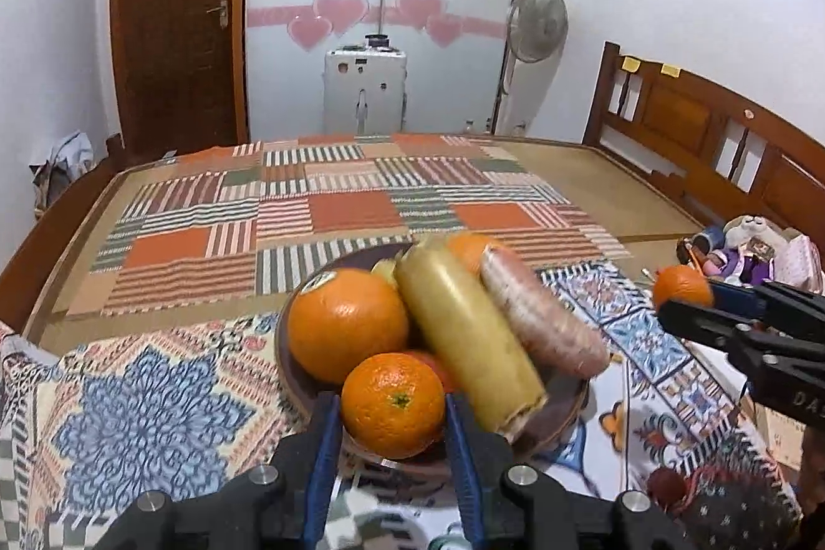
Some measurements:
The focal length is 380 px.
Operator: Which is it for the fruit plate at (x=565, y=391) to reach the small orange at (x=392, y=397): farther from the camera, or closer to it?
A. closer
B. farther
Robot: A
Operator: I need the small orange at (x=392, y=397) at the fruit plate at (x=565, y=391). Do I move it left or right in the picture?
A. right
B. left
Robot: A
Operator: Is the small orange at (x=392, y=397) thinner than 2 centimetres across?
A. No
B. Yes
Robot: A
